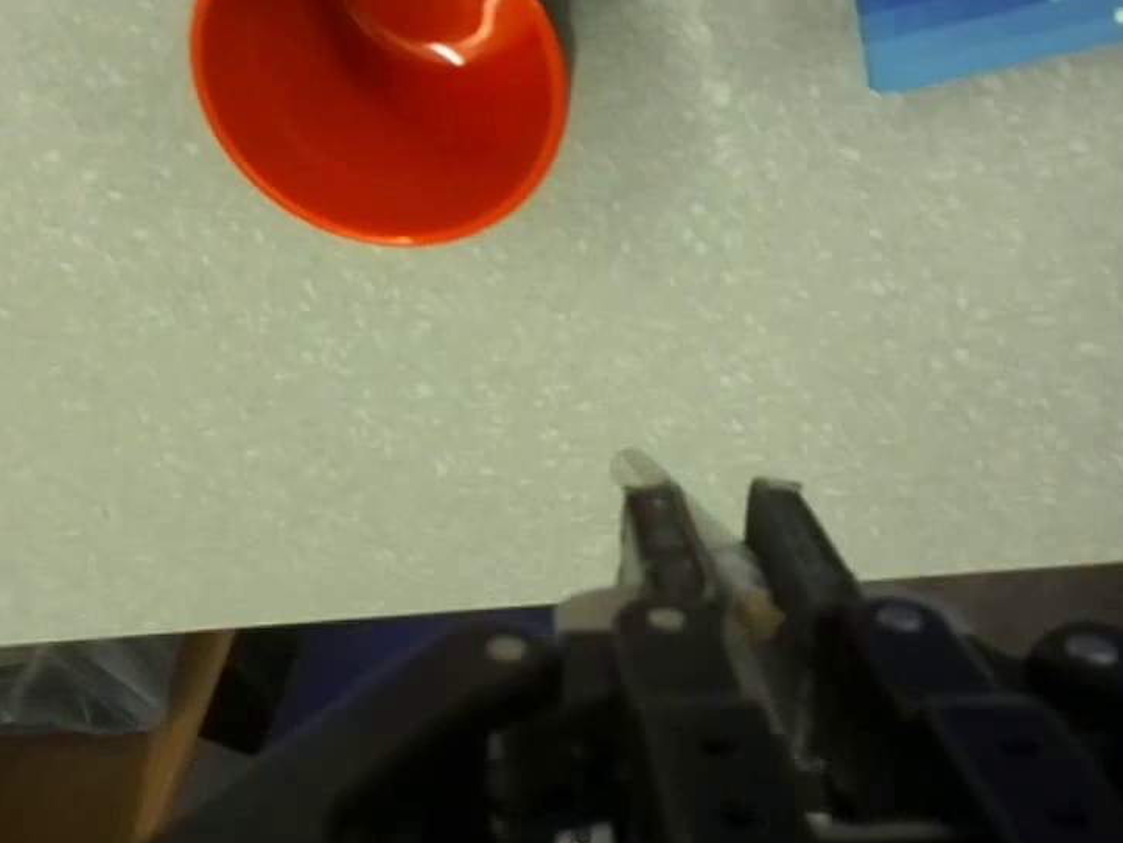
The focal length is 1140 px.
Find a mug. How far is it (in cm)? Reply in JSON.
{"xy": [381, 13], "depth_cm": 33.1}
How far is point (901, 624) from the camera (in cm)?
12.6
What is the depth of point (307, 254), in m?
0.412
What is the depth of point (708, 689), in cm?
11.2
